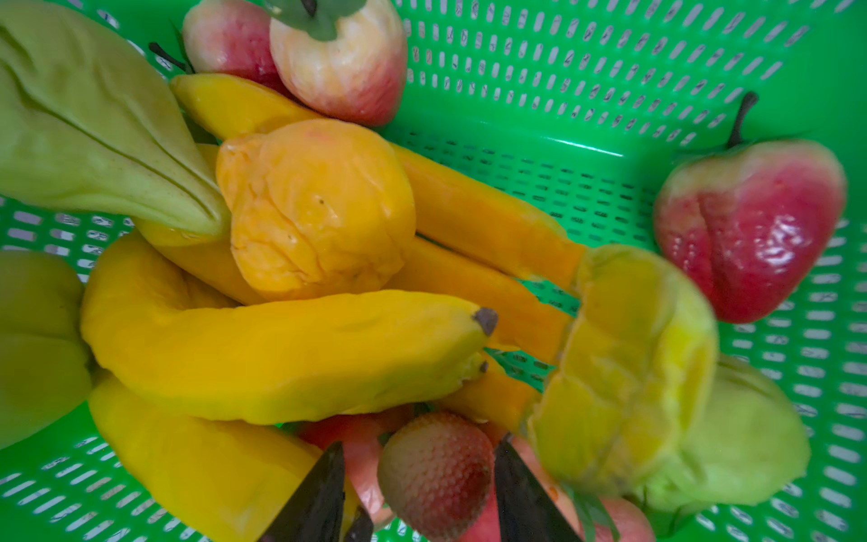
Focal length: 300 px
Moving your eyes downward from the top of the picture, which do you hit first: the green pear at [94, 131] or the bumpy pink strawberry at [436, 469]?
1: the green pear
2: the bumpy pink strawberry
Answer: 1
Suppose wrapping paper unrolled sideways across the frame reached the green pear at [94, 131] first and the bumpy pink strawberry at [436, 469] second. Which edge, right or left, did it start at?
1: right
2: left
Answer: 2
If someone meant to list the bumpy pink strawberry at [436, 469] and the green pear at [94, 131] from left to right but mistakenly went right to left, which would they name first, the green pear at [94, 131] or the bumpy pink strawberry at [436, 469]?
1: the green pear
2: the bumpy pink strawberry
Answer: 2
